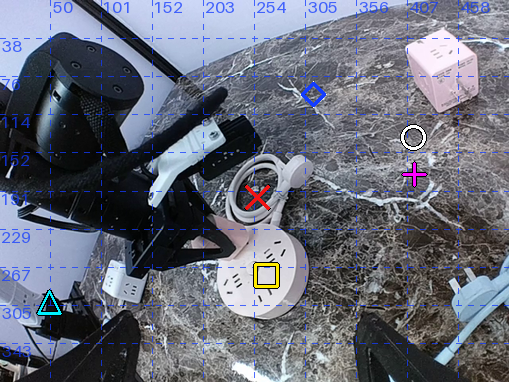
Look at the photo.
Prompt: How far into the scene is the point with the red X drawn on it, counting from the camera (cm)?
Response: 35.6 cm

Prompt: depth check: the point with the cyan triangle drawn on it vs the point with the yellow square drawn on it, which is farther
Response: The point with the cyan triangle drawn on it

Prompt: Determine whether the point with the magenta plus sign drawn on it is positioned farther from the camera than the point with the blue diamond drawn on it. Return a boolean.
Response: False

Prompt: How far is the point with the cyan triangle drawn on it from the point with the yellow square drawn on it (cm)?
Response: 45.7 cm

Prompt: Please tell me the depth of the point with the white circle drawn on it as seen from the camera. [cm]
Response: 25.2 cm

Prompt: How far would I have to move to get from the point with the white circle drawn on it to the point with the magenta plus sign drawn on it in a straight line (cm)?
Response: 4.6 cm

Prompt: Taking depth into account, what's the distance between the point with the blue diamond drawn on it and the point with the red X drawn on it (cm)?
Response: 17.4 cm

